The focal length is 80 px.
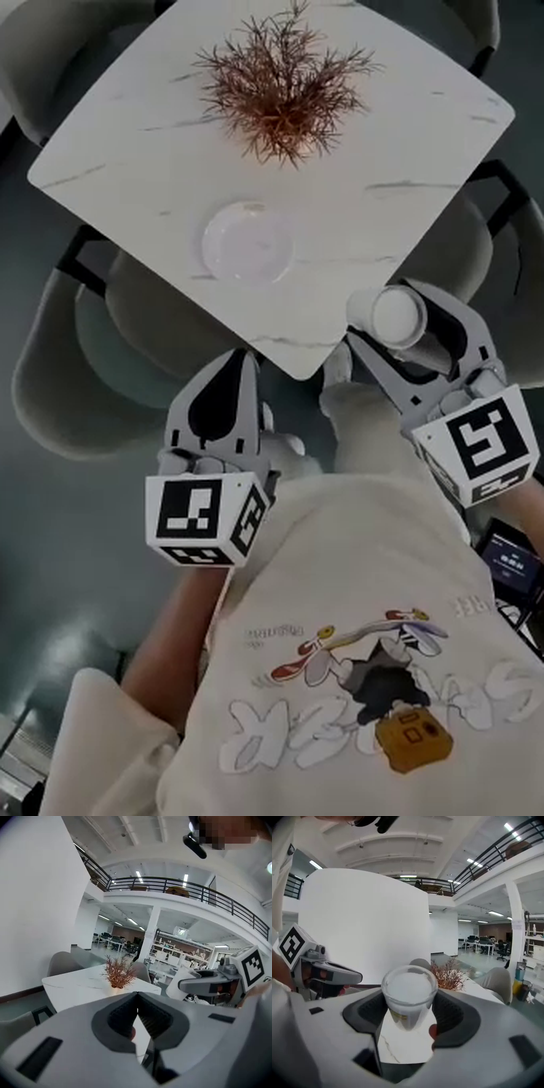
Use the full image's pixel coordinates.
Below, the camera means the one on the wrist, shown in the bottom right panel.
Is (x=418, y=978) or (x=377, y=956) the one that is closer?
(x=418, y=978)

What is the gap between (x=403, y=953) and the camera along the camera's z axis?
5.049 feet

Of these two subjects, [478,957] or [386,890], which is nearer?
[386,890]

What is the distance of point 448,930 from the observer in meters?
4.28

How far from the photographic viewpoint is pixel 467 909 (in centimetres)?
321.0

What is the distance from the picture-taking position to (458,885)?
2.57 m

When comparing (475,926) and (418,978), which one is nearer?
(418,978)

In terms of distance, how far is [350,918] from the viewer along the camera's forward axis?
4.192ft

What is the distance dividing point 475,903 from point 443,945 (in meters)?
2.72

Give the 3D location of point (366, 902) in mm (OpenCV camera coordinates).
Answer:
(-770, -916, 1261)

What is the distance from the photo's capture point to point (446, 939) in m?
4.37

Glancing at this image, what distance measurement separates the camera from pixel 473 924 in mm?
4717

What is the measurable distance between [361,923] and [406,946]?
3.221ft

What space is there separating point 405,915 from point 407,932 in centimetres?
32.3

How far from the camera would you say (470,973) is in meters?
2.24

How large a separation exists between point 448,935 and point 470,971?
2607 mm

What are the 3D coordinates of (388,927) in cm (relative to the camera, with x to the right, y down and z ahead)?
(-35.5, -44.2, 141.0)
